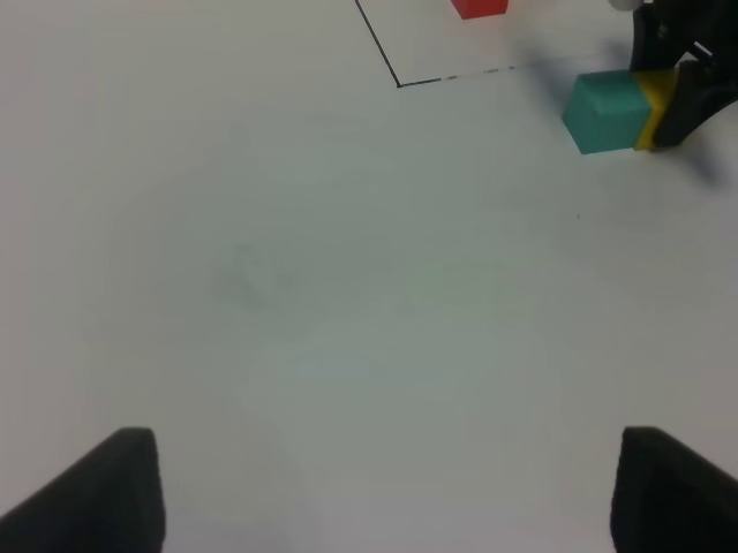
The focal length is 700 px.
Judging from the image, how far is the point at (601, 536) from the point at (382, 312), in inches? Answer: about 5.8 inches
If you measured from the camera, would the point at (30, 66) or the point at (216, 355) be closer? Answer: the point at (216, 355)
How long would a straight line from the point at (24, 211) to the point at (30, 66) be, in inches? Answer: about 5.0 inches
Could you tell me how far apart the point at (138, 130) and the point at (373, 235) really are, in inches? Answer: about 6.5 inches
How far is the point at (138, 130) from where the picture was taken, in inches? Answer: about 17.3 inches
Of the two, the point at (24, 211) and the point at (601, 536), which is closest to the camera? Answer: the point at (601, 536)
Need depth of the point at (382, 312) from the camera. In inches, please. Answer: about 14.6 inches
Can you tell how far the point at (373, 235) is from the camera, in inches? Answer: about 15.8 inches
